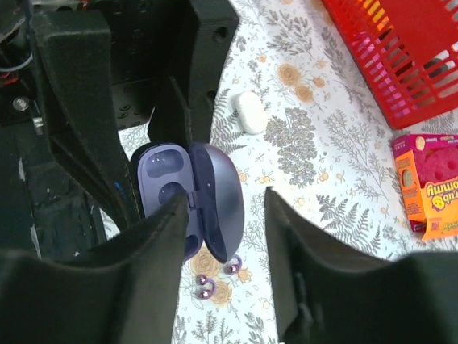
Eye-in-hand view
The z-distance from the camera to the orange box near <436, 194> is 48 centimeters.
The physical width of the white capsule near <250, 112> comes out to 4 centimeters.
The orange box near <436, 194> and the white capsule near <250, 112> sit about 31 centimeters from each other.
